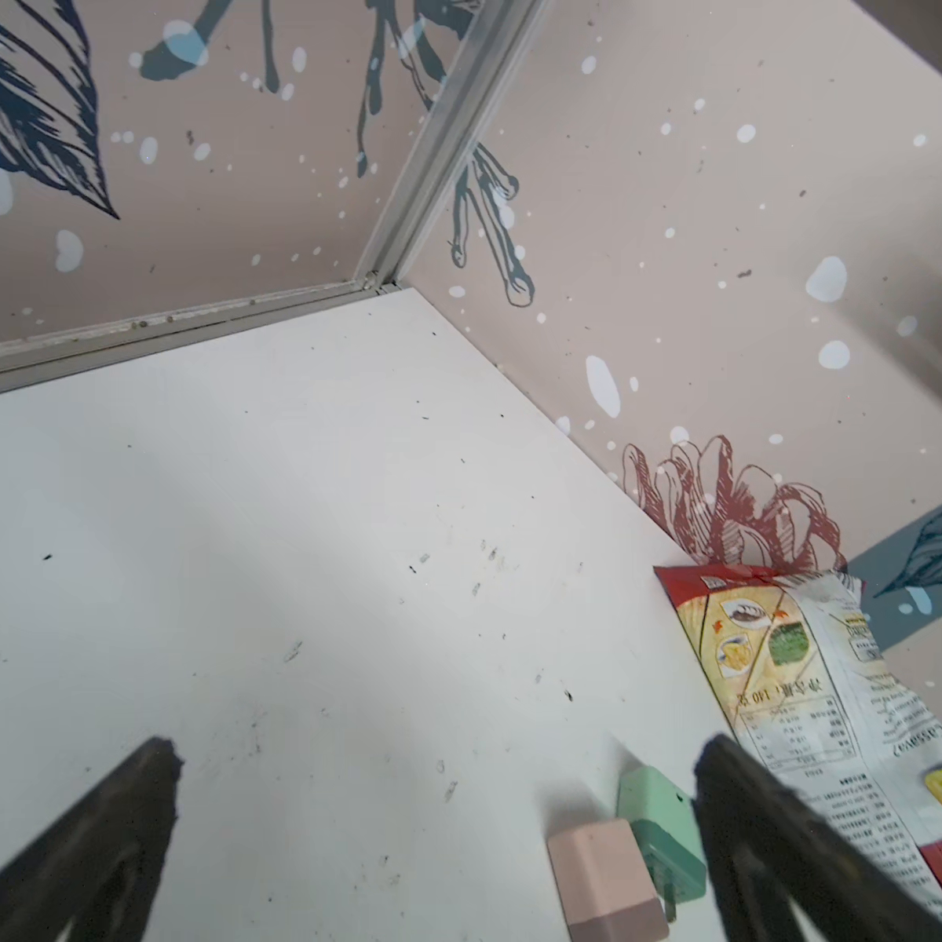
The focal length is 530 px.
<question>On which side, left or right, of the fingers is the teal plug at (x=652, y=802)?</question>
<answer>Right</answer>
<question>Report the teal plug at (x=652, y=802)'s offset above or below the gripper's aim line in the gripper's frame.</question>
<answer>Down: 19.3 centimeters</answer>
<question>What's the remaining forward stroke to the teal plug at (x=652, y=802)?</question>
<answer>11.3 centimeters</answer>
